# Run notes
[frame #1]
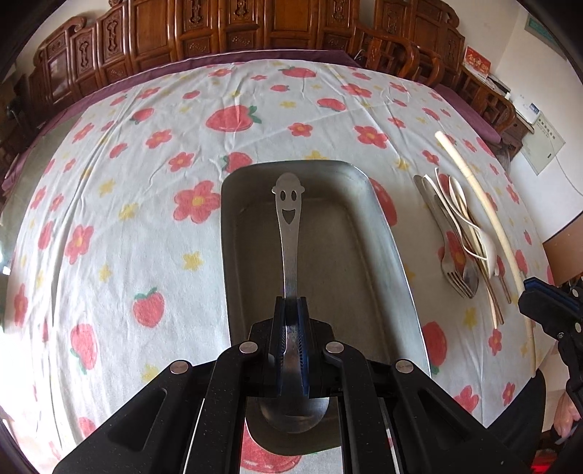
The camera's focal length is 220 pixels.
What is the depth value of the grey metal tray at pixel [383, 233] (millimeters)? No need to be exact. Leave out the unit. 164
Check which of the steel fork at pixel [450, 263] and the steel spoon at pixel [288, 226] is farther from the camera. steel fork
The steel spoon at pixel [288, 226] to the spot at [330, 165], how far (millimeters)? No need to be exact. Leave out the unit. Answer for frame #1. 83
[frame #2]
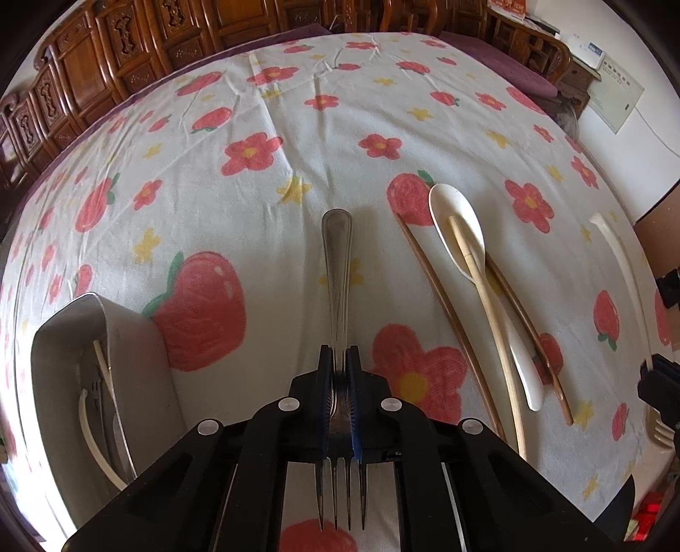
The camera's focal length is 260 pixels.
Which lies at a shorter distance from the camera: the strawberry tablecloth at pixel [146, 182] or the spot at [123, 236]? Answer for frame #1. spot at [123, 236]
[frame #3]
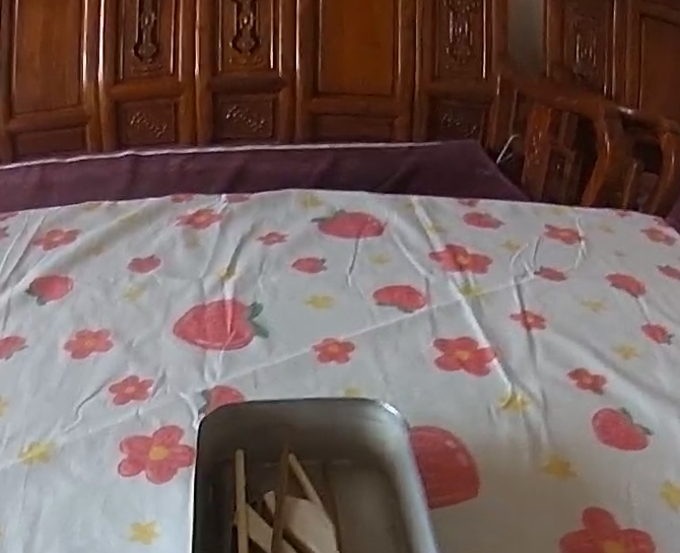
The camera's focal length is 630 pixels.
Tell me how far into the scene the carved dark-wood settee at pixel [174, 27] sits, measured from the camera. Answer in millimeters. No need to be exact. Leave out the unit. 1304
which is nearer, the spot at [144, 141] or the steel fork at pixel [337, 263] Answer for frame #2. steel fork at pixel [337, 263]
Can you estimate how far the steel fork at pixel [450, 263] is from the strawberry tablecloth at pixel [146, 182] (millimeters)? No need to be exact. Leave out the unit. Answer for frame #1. 372
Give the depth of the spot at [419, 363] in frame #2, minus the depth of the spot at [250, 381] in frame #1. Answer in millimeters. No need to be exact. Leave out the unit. 66
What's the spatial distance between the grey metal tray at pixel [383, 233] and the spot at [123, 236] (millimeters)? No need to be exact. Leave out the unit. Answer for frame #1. 253
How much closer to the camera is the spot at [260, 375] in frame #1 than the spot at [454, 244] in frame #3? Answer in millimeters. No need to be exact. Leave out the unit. 631
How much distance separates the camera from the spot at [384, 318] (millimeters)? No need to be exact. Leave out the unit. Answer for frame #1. 174
